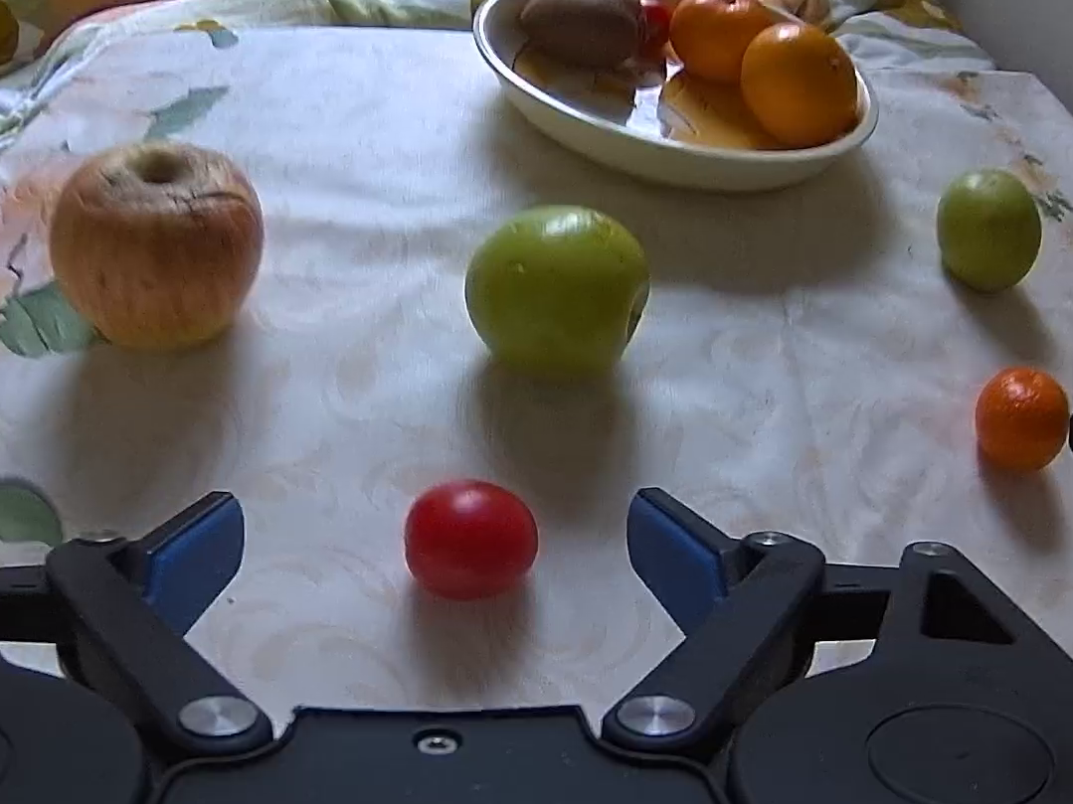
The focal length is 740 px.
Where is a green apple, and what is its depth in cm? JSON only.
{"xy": [556, 288], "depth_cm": 20.2}
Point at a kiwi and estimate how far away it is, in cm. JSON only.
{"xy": [578, 19], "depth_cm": 33.0}
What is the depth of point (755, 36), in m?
0.32
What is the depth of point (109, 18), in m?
0.76
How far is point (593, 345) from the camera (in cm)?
20.7
